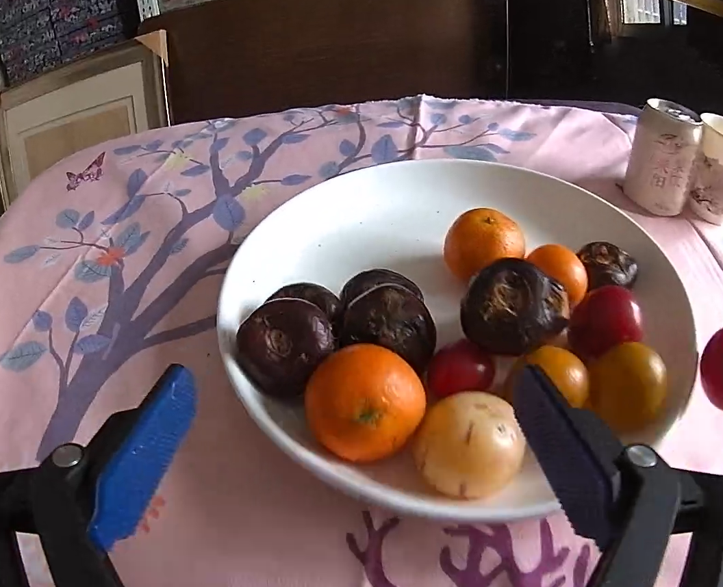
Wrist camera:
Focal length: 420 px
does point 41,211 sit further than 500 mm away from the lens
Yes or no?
No.
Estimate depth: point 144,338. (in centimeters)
22.6
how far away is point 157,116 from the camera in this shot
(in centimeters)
90.1
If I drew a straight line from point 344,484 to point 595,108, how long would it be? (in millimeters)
563
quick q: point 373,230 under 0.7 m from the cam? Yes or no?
Yes.
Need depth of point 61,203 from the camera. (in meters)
0.359
